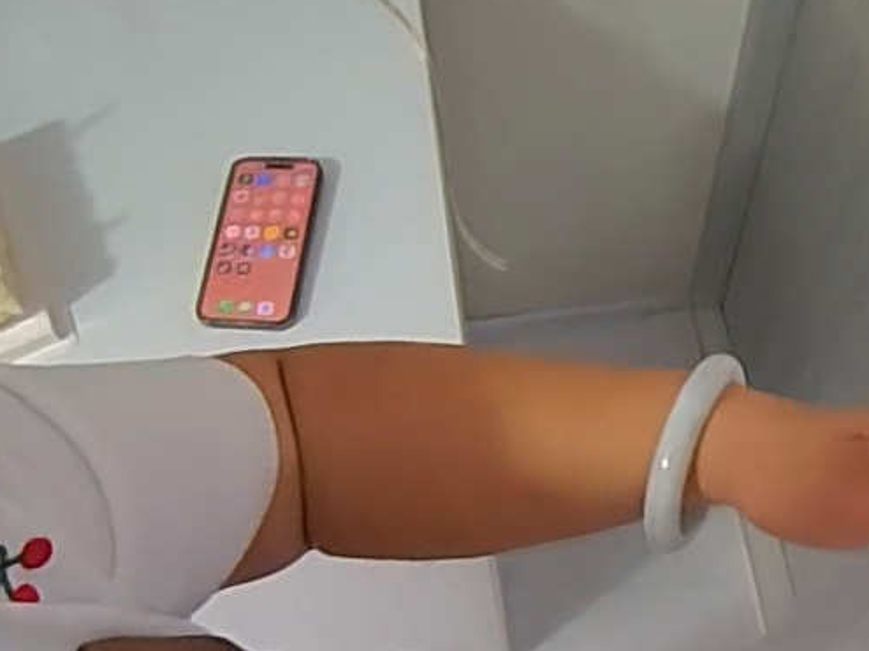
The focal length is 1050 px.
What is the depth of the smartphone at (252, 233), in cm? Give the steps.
Edge pixels: (276, 156), (241, 329)
Real span parallel to the image plane ≈ 14.4 cm
Apparent span = √((276 − 241)² + (329 − 156)²) = 177 px
Depth = focal length × real span / apparent span = 1050 × 14.4 / 177 = 85.4 cm
